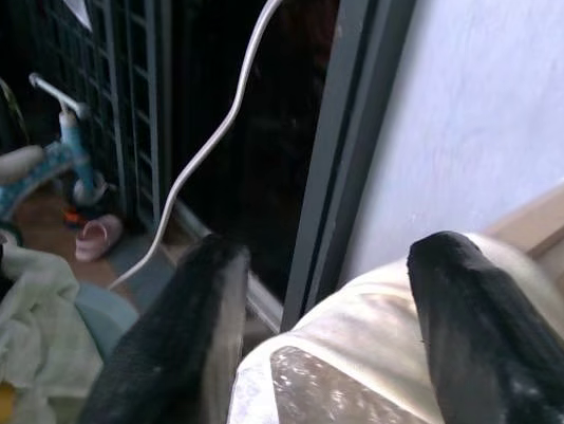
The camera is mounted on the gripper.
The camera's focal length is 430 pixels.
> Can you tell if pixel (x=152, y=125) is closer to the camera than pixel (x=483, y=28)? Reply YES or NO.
NO
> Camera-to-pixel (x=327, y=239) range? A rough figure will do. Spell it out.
seventy-one centimetres
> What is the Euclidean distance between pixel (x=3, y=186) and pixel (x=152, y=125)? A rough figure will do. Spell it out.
fifty centimetres
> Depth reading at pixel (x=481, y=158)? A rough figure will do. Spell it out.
fifty centimetres
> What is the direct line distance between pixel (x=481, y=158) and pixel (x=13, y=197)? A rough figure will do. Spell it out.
one hundred thirty-two centimetres
